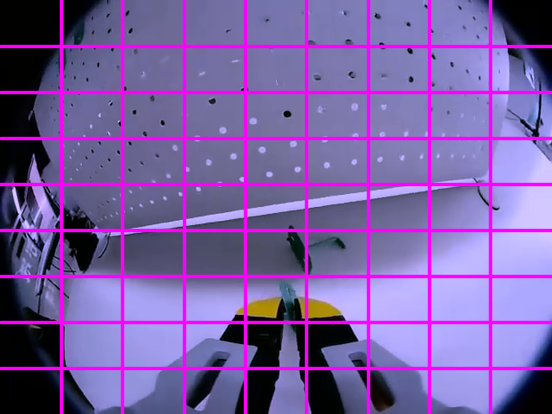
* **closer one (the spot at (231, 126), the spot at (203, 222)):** the spot at (231, 126)
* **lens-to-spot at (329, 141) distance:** 13.7cm
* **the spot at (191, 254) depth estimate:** 17.9cm
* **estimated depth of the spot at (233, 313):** 13.0cm
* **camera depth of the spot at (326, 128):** 12.9cm
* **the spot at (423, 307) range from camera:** 9.9cm
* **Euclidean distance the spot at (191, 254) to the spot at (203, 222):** 4.5cm
